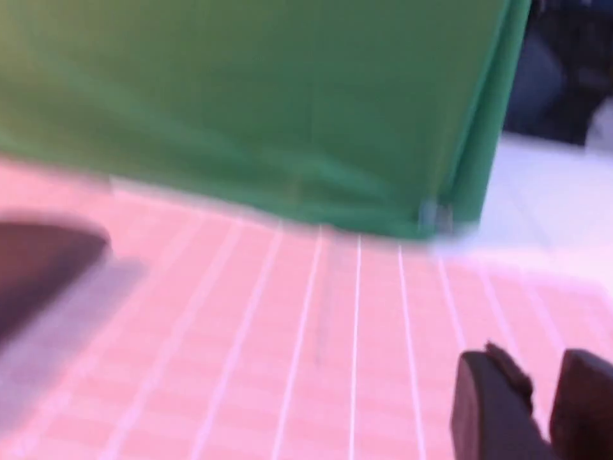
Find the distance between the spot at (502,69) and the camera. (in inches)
22.6
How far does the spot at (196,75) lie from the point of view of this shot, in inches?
24.3
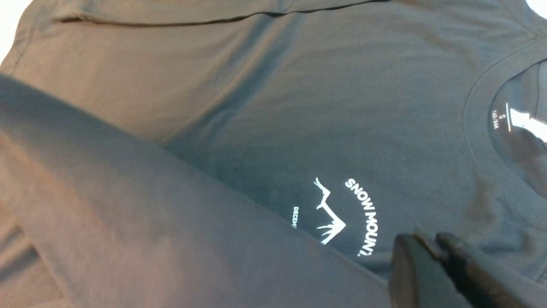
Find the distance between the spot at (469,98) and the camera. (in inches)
14.7
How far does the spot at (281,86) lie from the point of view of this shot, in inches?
16.4
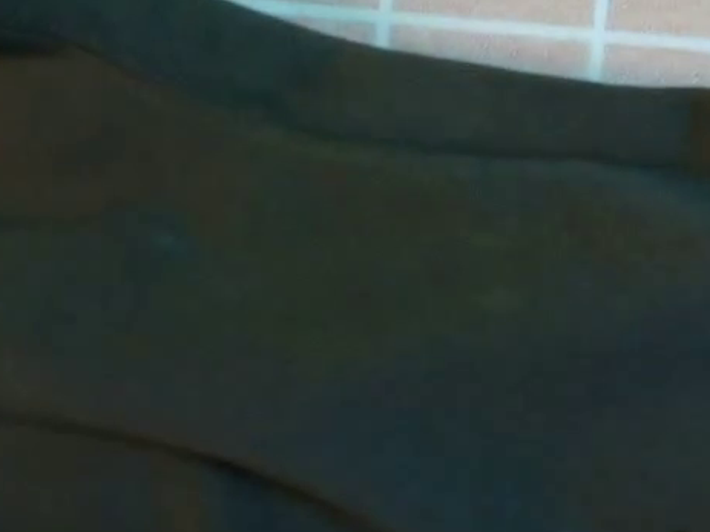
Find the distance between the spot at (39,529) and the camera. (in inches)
10.7
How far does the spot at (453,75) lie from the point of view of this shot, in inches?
11.6
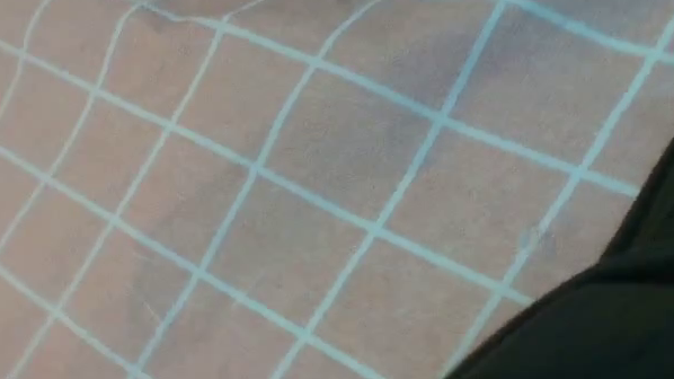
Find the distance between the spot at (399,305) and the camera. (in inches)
11.0
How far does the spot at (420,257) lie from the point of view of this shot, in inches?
11.1
